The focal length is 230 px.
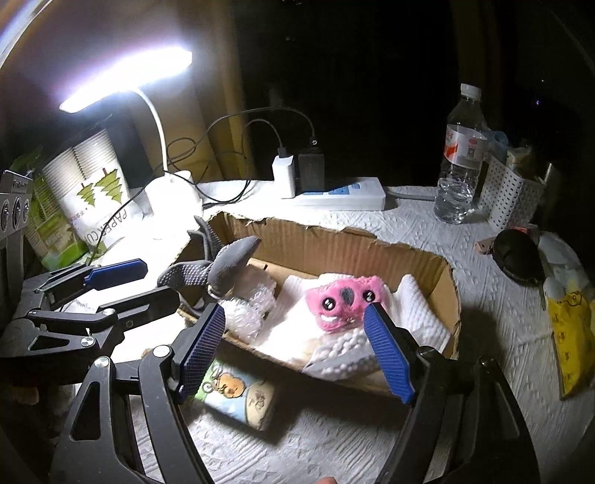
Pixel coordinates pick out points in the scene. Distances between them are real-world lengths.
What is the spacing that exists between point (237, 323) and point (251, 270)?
0.06 m

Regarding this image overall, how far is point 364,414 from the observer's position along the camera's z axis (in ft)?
0.49

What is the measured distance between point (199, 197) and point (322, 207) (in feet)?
0.74

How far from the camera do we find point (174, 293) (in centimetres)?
12.7

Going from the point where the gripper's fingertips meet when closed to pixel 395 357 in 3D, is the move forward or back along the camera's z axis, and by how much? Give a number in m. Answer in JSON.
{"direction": "back", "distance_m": 0.054}

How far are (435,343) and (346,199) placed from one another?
0.26m

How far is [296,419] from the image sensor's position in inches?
6.08

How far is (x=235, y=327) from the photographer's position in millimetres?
195

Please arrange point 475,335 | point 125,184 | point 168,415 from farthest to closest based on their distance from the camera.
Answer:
point 125,184
point 475,335
point 168,415

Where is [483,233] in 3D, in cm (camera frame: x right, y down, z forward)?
(31.9, -1.6, 28.9)

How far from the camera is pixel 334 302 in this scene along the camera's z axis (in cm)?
19.5

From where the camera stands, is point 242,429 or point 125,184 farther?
point 125,184

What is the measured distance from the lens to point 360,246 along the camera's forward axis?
21.6 centimetres

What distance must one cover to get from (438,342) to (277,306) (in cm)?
16.2

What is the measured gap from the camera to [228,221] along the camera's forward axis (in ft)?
0.87

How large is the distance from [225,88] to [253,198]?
0.886 feet

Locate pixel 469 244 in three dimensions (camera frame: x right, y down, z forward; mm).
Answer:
(269, 3, 277)

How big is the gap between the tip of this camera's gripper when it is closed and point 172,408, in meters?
0.09

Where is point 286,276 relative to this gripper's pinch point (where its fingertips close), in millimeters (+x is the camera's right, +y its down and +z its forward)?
(-11, 2, 138)

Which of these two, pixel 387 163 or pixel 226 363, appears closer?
pixel 226 363

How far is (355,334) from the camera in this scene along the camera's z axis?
0.14 metres

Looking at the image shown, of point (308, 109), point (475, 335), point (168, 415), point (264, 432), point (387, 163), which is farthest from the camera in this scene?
point (387, 163)

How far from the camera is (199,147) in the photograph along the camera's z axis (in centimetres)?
48.1

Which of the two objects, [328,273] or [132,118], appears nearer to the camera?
[328,273]

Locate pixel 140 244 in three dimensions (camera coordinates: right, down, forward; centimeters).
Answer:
(-27.1, 0.3, 33.5)

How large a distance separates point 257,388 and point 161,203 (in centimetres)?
33.8

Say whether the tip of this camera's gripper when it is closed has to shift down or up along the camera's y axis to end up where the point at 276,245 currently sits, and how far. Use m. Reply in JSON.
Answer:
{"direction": "up", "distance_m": 0.034}
